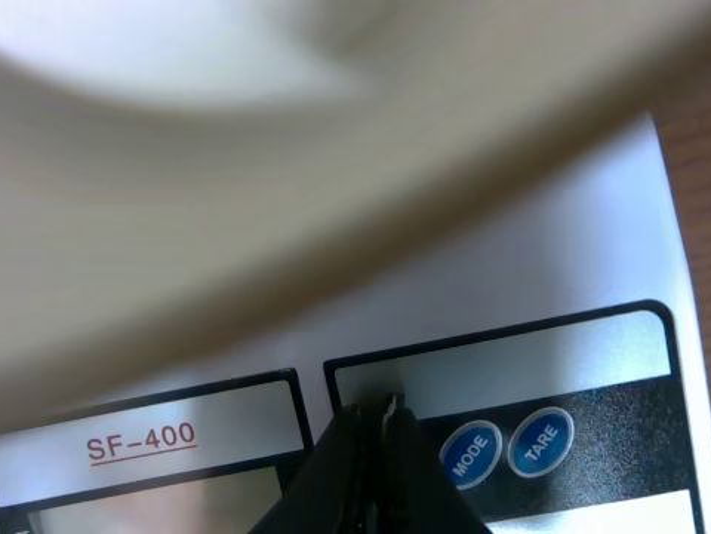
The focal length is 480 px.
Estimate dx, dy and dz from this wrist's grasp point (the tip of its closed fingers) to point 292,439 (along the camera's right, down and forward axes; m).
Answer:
(-0.016, 0.001, 0.002)

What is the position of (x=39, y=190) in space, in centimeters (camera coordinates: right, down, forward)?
(-6.1, -1.5, 9.5)

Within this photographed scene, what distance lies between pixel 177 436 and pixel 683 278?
0.343ft

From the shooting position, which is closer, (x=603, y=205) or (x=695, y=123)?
(x=603, y=205)

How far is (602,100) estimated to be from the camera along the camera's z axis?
0.301 feet

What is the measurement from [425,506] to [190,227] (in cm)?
6.5

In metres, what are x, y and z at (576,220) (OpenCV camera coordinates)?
(0.042, -0.009, 0.090)

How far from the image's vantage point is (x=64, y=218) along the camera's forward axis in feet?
0.312

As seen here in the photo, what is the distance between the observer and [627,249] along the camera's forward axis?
0.090 meters

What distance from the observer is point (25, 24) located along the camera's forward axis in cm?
9.4

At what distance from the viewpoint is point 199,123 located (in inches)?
3.67

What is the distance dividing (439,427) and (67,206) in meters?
0.084

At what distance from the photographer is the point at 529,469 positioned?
0.093 metres

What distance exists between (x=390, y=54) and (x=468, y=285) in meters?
0.046

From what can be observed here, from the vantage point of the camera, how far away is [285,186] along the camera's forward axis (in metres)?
0.093

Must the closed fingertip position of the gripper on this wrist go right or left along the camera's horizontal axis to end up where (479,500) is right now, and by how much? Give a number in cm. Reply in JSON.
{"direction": "right", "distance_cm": 2.1}

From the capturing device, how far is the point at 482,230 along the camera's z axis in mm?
91

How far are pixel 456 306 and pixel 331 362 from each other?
1.06 inches

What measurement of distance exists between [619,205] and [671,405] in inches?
1.59

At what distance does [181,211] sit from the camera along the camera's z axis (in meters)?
0.094

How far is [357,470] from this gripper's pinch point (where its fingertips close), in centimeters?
1.7

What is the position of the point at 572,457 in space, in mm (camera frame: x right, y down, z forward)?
(43, 38, 93)

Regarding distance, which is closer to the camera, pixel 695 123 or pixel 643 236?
pixel 643 236
